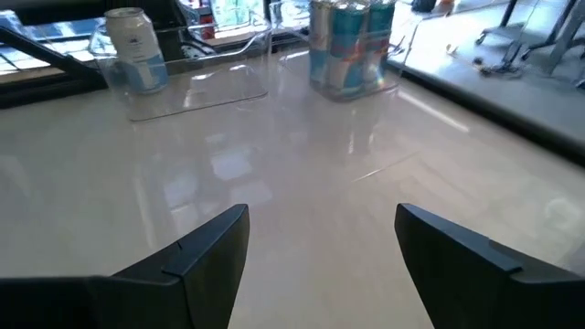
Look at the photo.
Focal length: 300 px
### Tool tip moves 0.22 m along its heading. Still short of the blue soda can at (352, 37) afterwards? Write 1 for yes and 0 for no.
1

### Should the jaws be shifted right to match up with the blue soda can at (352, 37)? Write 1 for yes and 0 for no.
1

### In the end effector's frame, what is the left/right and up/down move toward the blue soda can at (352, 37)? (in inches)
Move 3 in right and 3 in up.

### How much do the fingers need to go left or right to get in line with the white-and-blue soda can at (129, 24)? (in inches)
Best guess: 9 in left.

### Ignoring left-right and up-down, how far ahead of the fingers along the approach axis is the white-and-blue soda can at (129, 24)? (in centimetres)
34 cm forward.

